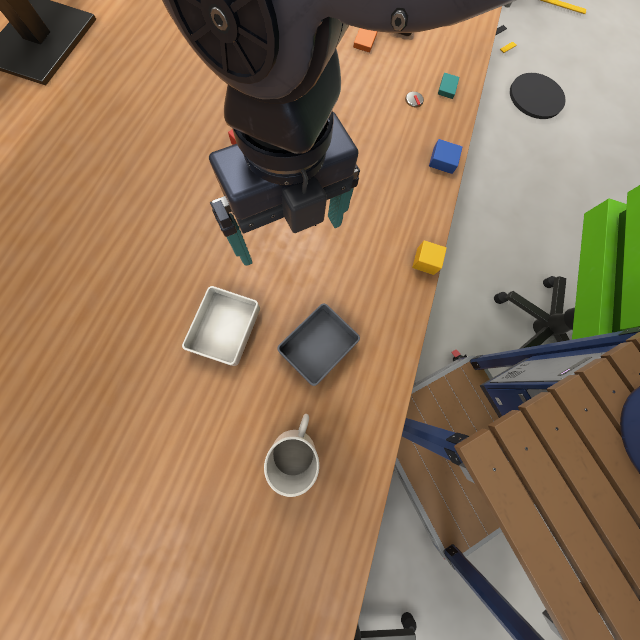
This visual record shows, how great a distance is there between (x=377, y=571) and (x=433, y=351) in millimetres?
965

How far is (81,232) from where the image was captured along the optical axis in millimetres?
626

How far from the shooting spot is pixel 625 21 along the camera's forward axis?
2.05 metres

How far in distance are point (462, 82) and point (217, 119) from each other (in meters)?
0.70

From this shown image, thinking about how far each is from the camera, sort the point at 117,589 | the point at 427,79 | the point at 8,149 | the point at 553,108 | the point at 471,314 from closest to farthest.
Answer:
1. the point at 117,589
2. the point at 8,149
3. the point at 427,79
4. the point at 471,314
5. the point at 553,108

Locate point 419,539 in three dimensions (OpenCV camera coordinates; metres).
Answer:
(0.422, 0.932, 1.180)

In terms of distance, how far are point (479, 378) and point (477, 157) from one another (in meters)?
1.34

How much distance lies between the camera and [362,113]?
0.76 metres

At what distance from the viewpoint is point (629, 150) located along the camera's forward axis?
69.28 inches

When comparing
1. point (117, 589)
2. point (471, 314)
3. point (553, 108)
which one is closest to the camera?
point (117, 589)

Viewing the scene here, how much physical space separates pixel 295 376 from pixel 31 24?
3.597 feet

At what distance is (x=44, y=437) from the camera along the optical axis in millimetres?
526

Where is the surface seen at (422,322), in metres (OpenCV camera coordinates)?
(0.231, 0.006, 0.627)

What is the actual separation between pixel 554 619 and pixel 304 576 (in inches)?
15.67

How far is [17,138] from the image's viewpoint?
67.2 cm

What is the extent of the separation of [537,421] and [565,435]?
0.174 feet

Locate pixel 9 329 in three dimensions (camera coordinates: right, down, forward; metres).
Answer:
(-0.635, 0.019, 0.568)

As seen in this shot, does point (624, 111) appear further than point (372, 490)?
Yes

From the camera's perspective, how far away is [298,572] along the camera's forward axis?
0.50m

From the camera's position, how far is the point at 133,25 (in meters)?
0.78

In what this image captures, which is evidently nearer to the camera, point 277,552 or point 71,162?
point 277,552

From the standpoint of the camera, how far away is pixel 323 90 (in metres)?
0.16

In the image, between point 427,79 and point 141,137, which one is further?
point 427,79
